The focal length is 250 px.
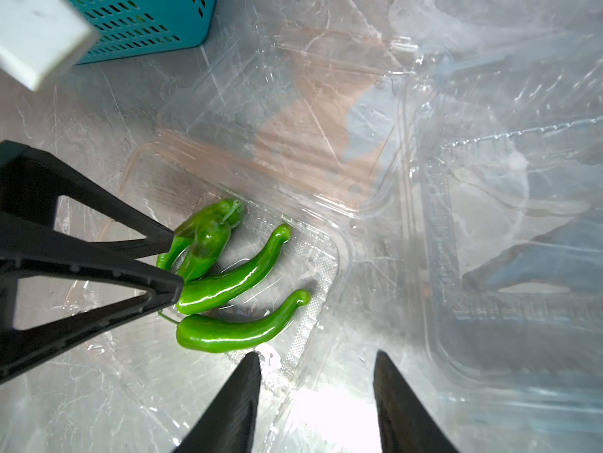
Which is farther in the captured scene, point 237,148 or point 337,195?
point 237,148

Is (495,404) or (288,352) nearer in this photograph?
(495,404)

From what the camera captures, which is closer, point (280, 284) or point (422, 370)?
point (422, 370)

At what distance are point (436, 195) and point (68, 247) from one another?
0.628 feet

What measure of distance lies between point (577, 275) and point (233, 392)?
0.586 ft

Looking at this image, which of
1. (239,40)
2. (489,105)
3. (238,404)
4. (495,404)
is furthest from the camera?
(239,40)

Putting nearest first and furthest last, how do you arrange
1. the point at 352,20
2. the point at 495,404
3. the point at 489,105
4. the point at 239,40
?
the point at 495,404 → the point at 489,105 → the point at 352,20 → the point at 239,40

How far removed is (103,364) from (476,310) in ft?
0.99

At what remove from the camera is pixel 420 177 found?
16.6cm

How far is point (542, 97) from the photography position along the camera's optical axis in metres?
0.15

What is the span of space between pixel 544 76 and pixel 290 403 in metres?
0.26

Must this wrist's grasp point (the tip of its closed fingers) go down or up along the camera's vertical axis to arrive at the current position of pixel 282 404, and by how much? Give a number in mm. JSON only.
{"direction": "down", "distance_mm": 64}

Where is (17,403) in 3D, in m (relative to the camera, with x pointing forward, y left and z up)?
(0.269, 0.278, -0.163)

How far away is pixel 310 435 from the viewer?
16.7 centimetres

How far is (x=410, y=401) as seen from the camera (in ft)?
0.23

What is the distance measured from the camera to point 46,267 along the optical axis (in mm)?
103

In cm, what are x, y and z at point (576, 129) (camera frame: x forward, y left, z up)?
(13.8, -16.1, 5.3)

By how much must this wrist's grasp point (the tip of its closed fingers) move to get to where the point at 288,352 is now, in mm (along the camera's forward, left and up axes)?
(84, 14, -33)

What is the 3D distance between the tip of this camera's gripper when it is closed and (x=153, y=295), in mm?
94

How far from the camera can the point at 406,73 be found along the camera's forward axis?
180 millimetres

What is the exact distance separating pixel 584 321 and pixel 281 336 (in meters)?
0.17

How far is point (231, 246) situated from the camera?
8.28 inches

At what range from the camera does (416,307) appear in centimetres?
15.5

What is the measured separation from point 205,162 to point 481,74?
0.734 feet

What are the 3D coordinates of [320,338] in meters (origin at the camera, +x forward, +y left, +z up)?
(0.174, -0.013, -0.070)

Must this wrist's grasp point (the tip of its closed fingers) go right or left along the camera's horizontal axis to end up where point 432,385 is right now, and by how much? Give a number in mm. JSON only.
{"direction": "right", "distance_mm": 71}

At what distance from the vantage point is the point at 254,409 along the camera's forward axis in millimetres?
94
